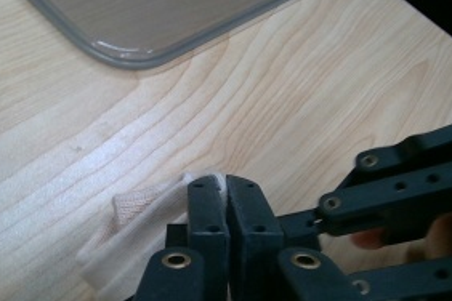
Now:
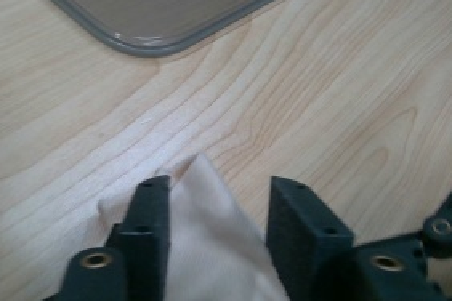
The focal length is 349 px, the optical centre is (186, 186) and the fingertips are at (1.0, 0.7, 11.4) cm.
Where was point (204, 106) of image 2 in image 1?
[181, 124]
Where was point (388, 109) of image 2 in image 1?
[350, 136]
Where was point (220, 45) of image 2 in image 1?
[198, 62]
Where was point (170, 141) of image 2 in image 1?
[148, 158]
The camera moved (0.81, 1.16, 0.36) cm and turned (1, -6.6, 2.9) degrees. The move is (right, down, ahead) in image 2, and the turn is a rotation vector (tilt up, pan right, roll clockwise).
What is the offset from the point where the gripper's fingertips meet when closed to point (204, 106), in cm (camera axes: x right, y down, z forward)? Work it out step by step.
Same point in image 1: (181, 124)
Lens distortion: small
Corrected for the turn = (181, 124) rotated by (-1, 6.6, -2.9) degrees = (218, 129)
Parallax in y = 129 − 106 = 23 px
Pixels from centre = 129 − 186 = -57 px
Depth = (focal length × move down − pixels from centre × move ahead) ÷ parallax = (349 × 1.16 − (-57) × 0.36) ÷ 23 = (404.84 − (-20.52)) ÷ 23 = 425.36 ÷ 23 = 18.5 cm
Right of the camera = (x − centre x) × depth ÷ focal length = (204 − 186) × 18.5 ÷ 349 = 1.0 cm
Down from the camera = (y − centre y) × depth ÷ focal length = (106 − 186) × 18.5 ÷ 349 = -4.2 cm
Offset = (right, down, depth) − fingertips = (1.0, -4.2, 18.5) − (1.0, 0.7, 11.4) = (0.0, -4.9, 7.1) cm
Between the fingers? no
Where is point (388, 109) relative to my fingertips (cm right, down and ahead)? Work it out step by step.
Same point in image 1: (350, 136)
Lens distortion: small
Corrected for the turn = (350, 136) rotated by (-1, 6.6, -2.9) degrees = (399, 129)
Parallax in y = 129 − 109 = 20 px
Pixels from centre = 129 − 186 = -57 px
Depth = (focal length × move down − pixels from centre × move ahead) ÷ parallax = (349 × 1.16 − (-57) × 0.36) ÷ 20 = (404.84 − (-20.52)) ÷ 20 = 425.36 ÷ 20 = 21.3 cm
Right of the camera ≈ 12.5 cm
Down from the camera ≈ -4.7 cm
Offset = (right, down, depth) − fingertips = (12.5, -4.7, 21.3) − (1.0, 0.7, 11.4) = (11.5, -5.4, 9.9) cm
Between the fingers? no
